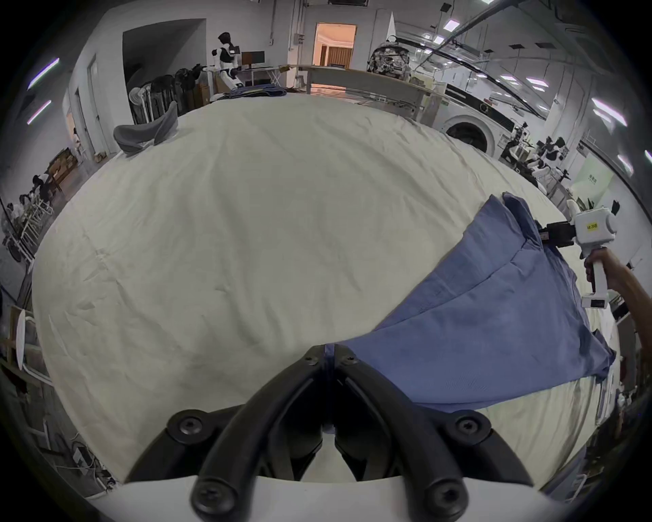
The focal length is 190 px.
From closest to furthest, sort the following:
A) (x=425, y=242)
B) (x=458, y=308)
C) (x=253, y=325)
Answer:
(x=253, y=325)
(x=458, y=308)
(x=425, y=242)

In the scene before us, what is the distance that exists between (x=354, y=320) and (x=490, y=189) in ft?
1.513

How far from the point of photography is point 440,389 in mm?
126

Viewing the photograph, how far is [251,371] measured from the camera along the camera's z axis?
0.363 ft

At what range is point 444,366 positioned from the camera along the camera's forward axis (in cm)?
13.6

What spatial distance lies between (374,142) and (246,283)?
0.354 m

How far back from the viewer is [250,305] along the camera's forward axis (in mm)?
136

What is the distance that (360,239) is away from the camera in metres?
0.184

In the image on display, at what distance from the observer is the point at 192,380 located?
3.86 inches

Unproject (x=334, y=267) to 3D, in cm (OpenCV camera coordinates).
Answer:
(0.7, 0.5, 16.3)

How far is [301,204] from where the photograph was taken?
199 mm

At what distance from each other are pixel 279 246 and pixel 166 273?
0.110 metres

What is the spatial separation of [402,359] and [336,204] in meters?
0.166

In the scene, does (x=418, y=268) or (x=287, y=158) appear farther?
(x=287, y=158)

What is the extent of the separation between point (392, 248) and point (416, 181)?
0.158 meters

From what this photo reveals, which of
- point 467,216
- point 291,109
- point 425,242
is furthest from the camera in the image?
point 291,109

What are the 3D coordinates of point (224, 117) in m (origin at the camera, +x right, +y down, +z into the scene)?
(-0.262, -0.373, 0.365)

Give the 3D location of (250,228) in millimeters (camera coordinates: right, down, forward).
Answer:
(-72, -32, 174)

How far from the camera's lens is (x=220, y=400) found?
0.314ft

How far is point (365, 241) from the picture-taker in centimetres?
18.3

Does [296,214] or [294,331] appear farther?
[296,214]

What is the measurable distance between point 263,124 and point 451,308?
0.454 meters

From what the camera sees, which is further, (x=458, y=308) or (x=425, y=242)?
(x=425, y=242)
